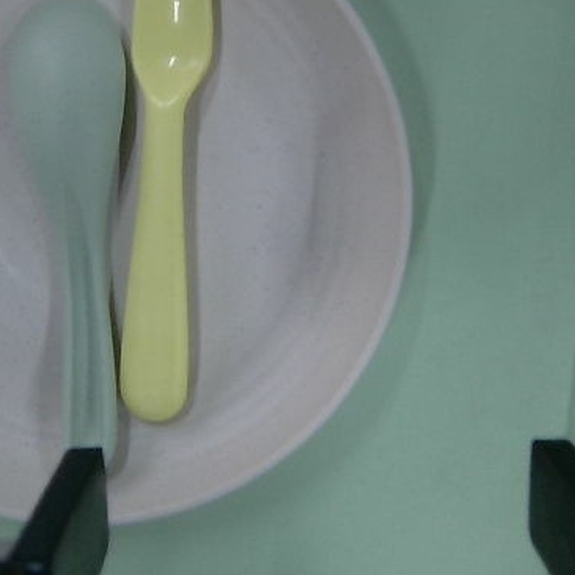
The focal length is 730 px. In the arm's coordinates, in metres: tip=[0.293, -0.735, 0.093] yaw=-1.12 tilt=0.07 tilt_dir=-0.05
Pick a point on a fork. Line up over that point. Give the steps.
Fork: at (173, 2)
Going straight down, the gripper lands at: (287, 361)
Gap right in the picture ≈ -0.035 m
Gap up in the picture ≈ 0.118 m
Picture right, in the arm's axes = (cos(yaw), sin(yaw)) = (cos(-1.12), sin(-1.12)) = (0.436, -0.900)
Picture up, in the arm's axes = (-sin(yaw), cos(yaw)) = (0.900, 0.436)
Move = gap right × picture right + gap up × picture up = -0.035 × (0.436, -0.900) + 0.118 × (0.900, 0.436) = (0.091, 0.083) m
Goal = tip + move = (0.293, -0.735) + (0.091, 0.083) = (0.384, -0.652) m
Distance to move = √(0.091² + 0.083²) = 0.123 m
Lined up already (within 0.02 m)? 0.123 ≥ 0.02, so no
